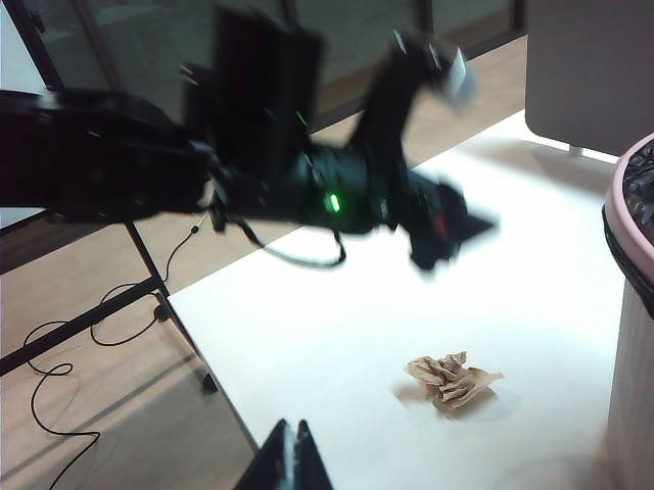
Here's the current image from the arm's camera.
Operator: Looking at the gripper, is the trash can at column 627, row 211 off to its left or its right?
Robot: I'd say right.
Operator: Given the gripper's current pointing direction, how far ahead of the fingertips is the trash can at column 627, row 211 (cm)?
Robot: About 17.0 cm, forward only.
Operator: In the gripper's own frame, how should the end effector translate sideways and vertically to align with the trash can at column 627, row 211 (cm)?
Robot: You'd move 16.8 cm right and 3.8 cm down.
